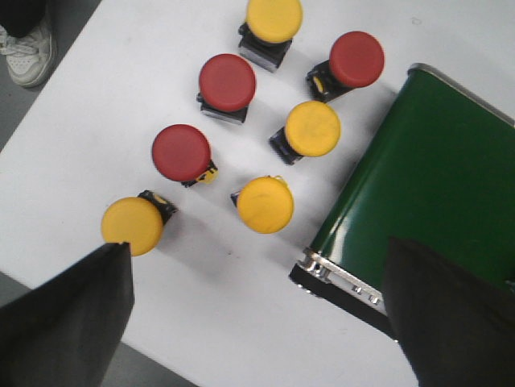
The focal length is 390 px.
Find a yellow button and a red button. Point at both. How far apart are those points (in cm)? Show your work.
Yellow button: at (133, 221), depth ≈ 25.2 cm
Red button: at (228, 78), depth ≈ 25.9 cm
Difference in the image plane ≈ 11.0 cm
Depth difference = 25.9 − 25.2 = 0.7 cm
Total distance = √(difference in the image plane² + depth difference²) = √(11.0² + 0.7²) = 11.0 cm
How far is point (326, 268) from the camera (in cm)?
26.6
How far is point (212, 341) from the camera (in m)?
0.329
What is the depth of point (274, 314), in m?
0.334
